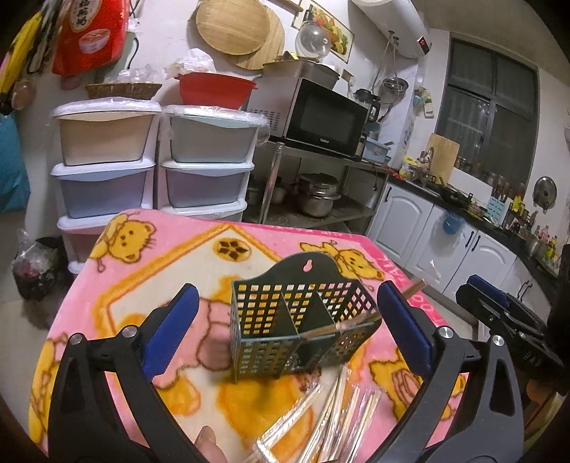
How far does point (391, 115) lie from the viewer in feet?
5.436

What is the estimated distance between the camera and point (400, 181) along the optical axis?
4.960 feet

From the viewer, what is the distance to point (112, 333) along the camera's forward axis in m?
0.215

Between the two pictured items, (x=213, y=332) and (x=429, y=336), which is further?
(x=213, y=332)

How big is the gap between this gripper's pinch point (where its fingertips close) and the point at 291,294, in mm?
144

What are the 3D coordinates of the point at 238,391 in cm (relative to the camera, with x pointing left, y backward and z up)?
(5.7, -21.3, -20.4)

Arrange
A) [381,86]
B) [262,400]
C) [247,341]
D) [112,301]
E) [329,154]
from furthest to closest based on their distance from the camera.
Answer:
[381,86] → [329,154] → [112,301] → [262,400] → [247,341]

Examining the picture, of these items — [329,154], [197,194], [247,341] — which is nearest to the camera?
[247,341]

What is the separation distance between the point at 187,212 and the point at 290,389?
61.5 centimetres

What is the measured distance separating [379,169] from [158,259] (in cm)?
141.7

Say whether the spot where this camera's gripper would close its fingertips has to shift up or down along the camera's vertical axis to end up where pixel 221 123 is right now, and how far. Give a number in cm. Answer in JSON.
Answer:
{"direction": "up", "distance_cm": 33.9}

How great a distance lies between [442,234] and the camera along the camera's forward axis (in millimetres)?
1316

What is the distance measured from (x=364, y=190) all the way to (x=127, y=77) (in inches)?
69.35

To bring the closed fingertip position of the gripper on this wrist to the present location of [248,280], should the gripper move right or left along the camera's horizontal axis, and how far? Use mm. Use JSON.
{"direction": "left", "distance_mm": 41}

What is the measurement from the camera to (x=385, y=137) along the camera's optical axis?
175.3cm

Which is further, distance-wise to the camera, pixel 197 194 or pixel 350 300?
pixel 197 194

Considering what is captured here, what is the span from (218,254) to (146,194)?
1.231 ft

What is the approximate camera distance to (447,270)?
1314 millimetres

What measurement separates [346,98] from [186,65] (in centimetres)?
64.7

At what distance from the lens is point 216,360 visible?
246 mm

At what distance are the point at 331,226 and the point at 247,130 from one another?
0.940 metres

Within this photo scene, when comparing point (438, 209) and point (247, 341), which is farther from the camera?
point (438, 209)

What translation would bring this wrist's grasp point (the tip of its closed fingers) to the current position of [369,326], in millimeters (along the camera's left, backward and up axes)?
(-104, -104, -86)

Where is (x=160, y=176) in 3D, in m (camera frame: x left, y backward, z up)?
(0.392, -0.604, 0.161)

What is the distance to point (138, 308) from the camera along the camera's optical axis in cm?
27.4

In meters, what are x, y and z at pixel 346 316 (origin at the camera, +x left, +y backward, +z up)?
(-0.091, -0.294, -0.131)

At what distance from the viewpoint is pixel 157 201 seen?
640 mm
